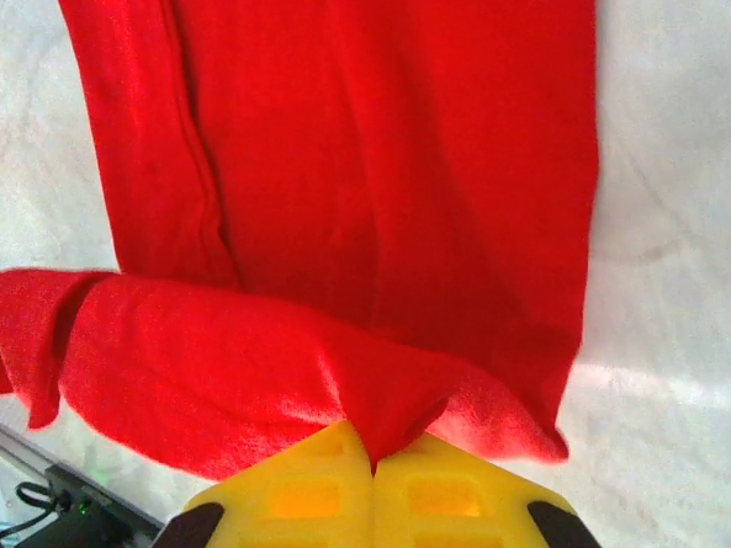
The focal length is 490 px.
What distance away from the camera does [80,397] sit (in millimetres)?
187

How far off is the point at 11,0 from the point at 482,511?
1.262 ft

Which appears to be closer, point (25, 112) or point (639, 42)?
point (639, 42)

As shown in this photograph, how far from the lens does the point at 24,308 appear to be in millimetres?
193

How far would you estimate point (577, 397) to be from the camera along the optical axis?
0.16m

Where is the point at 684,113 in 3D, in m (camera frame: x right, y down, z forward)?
(0.083, -0.042, 0.125)

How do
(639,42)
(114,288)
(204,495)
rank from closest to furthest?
(204,495)
(639,42)
(114,288)

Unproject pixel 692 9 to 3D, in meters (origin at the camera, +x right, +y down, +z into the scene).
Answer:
(0.081, -0.065, 0.118)

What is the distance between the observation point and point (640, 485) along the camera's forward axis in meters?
0.16

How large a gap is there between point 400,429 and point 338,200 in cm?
12.1

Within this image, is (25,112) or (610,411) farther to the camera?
(25,112)

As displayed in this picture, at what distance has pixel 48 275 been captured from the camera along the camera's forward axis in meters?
0.20

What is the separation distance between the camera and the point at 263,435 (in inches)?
5.72

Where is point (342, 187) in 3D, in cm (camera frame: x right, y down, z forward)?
(-0.9, -3.4, 18.9)

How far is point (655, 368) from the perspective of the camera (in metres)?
0.15

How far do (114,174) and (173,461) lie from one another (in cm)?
17.0

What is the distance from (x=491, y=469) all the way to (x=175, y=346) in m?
0.12

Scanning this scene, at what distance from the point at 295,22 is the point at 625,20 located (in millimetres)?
114

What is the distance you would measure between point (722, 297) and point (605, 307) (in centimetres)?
3.0

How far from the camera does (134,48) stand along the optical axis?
23.1 cm

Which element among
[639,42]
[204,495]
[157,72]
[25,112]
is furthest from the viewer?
[25,112]

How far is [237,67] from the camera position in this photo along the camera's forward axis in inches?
7.99

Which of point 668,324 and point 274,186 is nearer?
point 668,324
